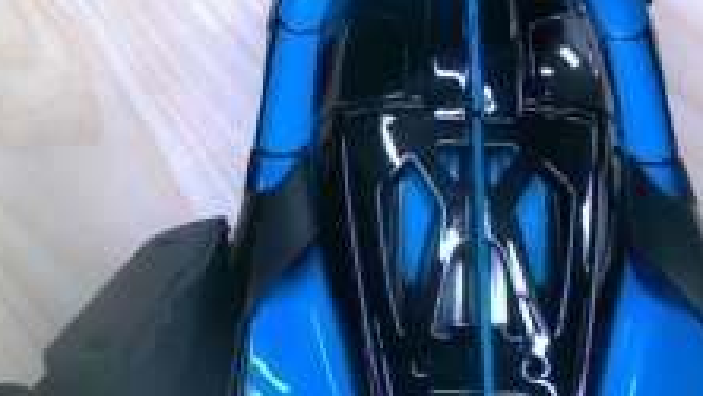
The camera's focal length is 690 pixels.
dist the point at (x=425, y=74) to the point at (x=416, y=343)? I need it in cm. Approx. 3.5cm
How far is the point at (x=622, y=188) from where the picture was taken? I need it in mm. Approx. 85mm
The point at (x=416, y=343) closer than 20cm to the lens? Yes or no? Yes
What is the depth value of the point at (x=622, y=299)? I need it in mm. Approx. 79mm
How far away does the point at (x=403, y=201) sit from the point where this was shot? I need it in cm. Approx. 8.4cm
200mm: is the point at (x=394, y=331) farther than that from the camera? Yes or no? No
